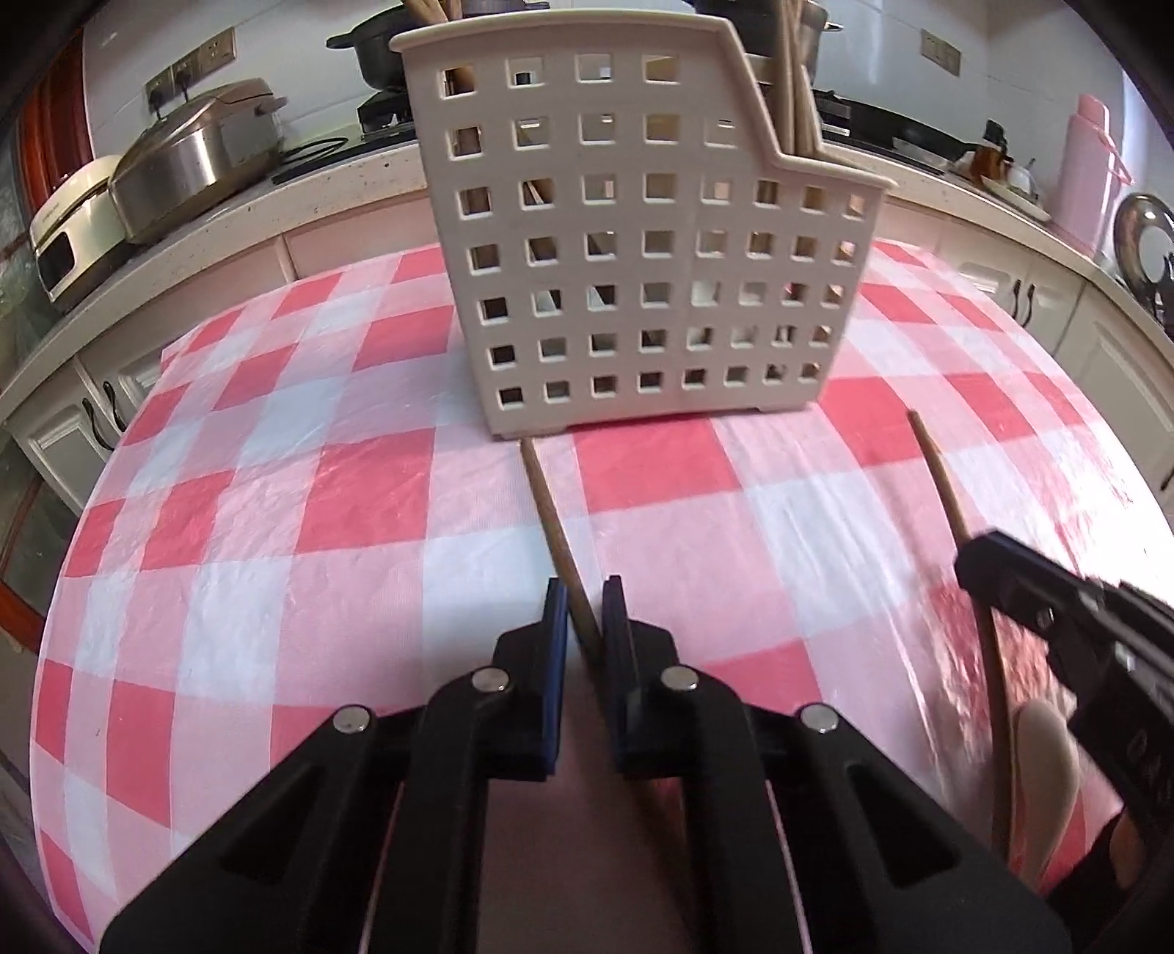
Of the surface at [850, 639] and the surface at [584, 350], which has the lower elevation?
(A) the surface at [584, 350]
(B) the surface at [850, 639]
B
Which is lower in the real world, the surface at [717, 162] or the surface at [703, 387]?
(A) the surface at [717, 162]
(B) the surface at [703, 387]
B
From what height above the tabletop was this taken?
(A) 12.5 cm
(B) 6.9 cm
A
